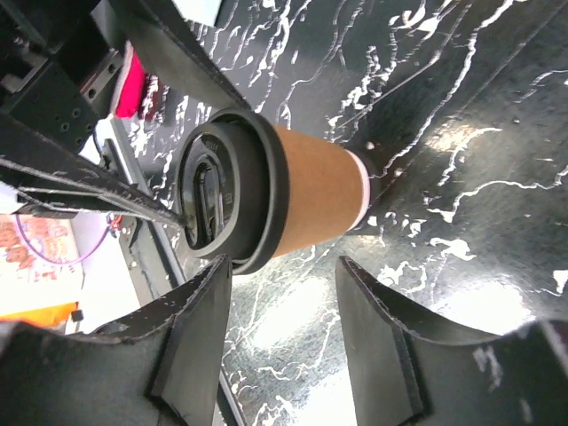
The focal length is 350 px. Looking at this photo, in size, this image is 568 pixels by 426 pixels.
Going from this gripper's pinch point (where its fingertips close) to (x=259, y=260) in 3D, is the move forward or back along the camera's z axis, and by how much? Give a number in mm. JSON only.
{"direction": "forward", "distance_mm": 19}

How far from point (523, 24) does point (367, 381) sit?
0.17 meters

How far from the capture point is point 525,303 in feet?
0.55

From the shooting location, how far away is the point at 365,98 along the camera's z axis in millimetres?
227

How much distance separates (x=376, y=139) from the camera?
0.22 m

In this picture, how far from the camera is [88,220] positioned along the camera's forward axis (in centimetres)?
76.2

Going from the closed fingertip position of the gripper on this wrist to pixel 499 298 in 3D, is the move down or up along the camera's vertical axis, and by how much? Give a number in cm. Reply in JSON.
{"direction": "down", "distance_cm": 2.3}

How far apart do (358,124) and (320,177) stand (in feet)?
0.23

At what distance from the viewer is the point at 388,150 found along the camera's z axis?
21.7cm

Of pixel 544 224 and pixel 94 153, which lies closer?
pixel 544 224

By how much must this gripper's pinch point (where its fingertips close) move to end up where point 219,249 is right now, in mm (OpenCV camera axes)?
(-30, -4, 16)

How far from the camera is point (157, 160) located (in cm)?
47.4

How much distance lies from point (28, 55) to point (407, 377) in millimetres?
204

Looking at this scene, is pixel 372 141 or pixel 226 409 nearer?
pixel 372 141

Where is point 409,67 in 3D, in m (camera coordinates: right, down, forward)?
(0.072, -0.088, 0.203)

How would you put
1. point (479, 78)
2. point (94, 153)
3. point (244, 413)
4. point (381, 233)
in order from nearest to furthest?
point (479, 78)
point (381, 233)
point (244, 413)
point (94, 153)

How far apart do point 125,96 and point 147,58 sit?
33.8 centimetres

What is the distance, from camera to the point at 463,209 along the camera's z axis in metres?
0.19

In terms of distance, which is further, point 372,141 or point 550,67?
point 372,141

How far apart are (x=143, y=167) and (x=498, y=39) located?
1.540ft

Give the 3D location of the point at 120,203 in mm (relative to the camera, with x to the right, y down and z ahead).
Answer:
(-85, -7, 176)

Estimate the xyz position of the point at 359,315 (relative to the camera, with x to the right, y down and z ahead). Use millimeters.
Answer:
(21, 29, 102)

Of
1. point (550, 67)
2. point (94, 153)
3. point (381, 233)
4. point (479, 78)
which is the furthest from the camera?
point (94, 153)

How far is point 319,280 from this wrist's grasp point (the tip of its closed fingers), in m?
0.12

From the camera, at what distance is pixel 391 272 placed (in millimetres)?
221

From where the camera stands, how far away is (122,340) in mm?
57
